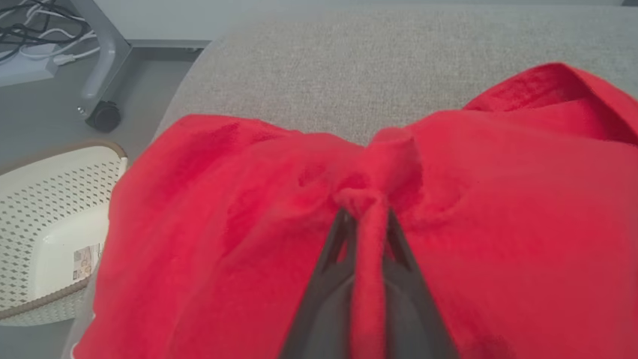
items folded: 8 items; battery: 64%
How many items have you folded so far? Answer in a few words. 8 items
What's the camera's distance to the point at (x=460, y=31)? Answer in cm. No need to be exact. 28 centimetres
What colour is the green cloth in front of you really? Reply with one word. Red
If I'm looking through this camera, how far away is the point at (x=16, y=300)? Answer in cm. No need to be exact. 65 centimetres
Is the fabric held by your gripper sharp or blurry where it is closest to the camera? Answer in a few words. Blurry up close
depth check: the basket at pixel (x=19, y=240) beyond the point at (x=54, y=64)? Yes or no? no
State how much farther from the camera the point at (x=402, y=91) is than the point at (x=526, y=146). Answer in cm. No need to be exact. 11 centimetres
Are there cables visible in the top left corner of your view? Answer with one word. Yes
